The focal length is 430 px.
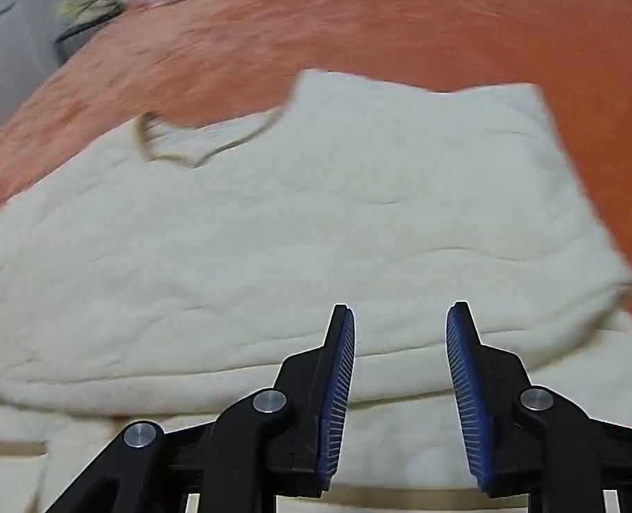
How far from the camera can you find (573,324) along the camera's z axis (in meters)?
0.15

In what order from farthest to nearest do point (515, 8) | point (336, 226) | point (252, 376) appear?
point (515, 8) > point (336, 226) > point (252, 376)

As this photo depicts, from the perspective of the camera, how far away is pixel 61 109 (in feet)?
2.01

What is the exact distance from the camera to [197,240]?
0.867 feet

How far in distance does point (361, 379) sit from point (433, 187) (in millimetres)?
116

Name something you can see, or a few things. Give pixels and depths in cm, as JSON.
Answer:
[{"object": "jacket", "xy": [270, 233], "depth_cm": 24.7}]

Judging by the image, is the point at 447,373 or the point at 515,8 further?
the point at 515,8

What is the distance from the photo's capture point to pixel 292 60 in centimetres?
47.8

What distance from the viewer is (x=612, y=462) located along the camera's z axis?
0.193ft

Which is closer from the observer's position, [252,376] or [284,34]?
[252,376]

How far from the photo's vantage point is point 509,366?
8.9 cm

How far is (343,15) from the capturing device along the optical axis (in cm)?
56.4

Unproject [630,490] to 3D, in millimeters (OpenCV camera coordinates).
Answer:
(55, 47, 56)

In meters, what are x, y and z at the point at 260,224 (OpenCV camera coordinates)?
(-0.033, -0.019, 0.255)

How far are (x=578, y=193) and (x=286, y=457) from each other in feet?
0.66

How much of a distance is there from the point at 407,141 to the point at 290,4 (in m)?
0.57

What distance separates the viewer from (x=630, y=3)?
0.45 meters

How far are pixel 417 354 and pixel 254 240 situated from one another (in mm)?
118
